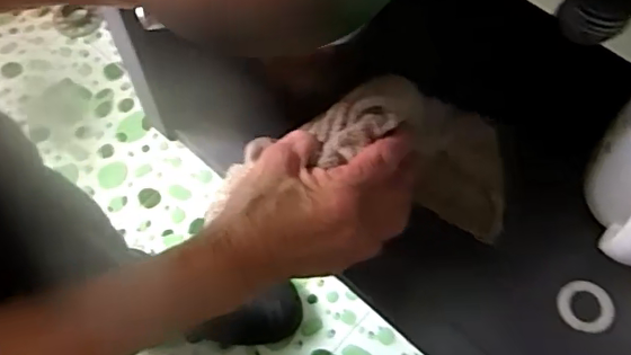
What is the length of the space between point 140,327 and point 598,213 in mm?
311

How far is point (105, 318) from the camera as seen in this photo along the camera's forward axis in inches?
12.30

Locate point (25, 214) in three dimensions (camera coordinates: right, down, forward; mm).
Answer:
(-170, 22, 358)

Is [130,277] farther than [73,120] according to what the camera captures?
No

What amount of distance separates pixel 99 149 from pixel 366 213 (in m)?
0.540

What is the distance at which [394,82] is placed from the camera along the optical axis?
1.377 feet

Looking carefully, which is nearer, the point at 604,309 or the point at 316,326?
the point at 604,309

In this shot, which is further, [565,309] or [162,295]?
[565,309]

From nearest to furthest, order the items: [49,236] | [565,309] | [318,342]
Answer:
[49,236], [565,309], [318,342]

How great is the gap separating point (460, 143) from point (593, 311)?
0.468ft

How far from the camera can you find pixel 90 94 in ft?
2.857

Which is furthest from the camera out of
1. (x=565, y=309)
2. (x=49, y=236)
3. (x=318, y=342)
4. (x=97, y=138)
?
(x=97, y=138)

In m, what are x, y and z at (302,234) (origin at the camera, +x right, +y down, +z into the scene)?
(-0.008, 0.034, 0.368)

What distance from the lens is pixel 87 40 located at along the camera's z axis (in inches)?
35.85

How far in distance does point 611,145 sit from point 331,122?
0.176 metres

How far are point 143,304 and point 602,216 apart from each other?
1.014 ft

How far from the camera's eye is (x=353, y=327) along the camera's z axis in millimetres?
723

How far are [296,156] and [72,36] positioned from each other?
65.7 cm

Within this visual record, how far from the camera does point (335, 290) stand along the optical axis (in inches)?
29.21

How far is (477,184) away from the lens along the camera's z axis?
0.455m

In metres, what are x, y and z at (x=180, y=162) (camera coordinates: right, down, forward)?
(-0.176, -0.019, 0.810)

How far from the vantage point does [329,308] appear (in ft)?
2.404

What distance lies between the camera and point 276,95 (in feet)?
1.824
